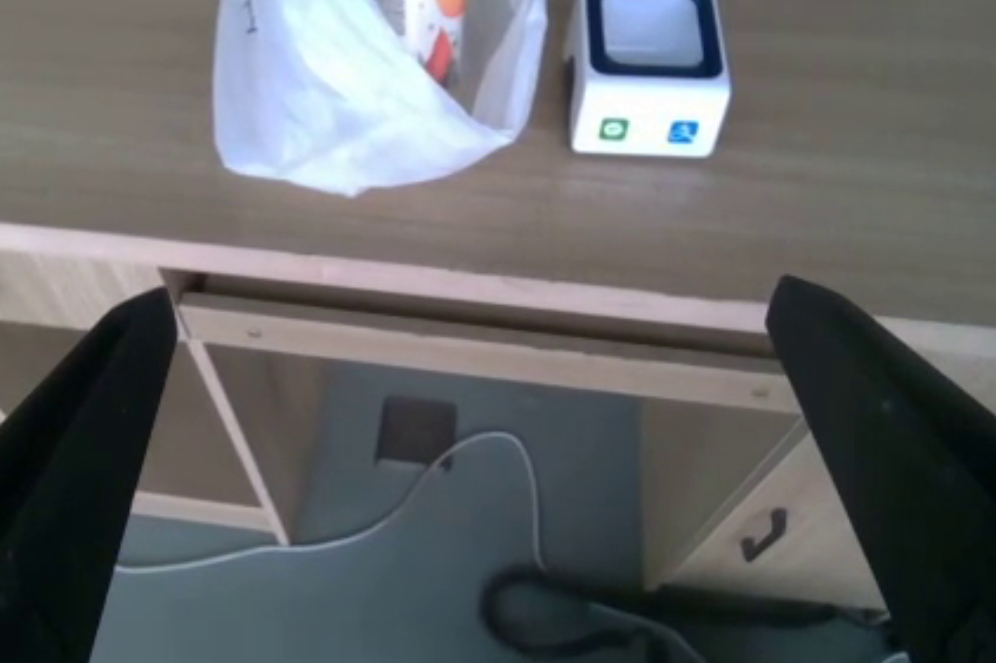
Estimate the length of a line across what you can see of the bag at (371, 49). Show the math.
Physical span ~ 20.9 cm
Opposite edges: (215, 49), (541, 49)
Span in pixels = 541 - 215 = 326 px
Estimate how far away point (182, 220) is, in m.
0.507
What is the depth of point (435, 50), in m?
0.508
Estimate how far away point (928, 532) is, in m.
0.091
